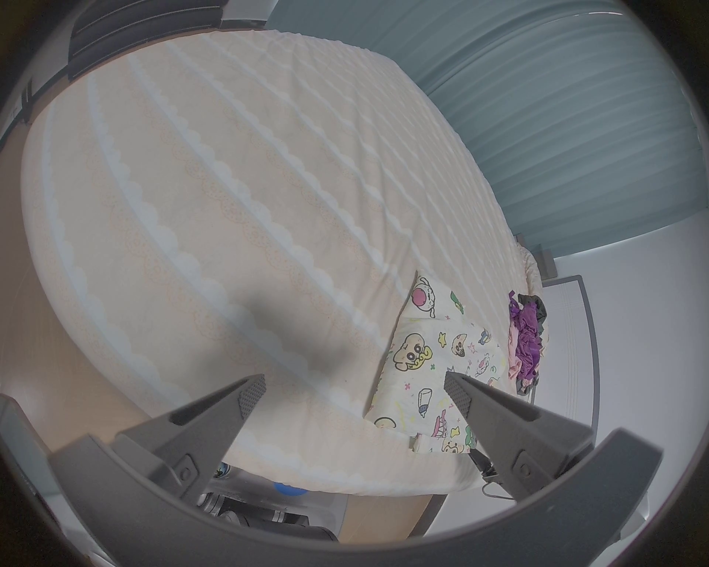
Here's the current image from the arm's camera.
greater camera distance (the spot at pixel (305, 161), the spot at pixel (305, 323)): the spot at pixel (305, 161)
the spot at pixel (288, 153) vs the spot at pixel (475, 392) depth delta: 4.8 in
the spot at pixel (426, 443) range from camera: 8.2 in
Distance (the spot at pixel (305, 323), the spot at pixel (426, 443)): 9.4 in
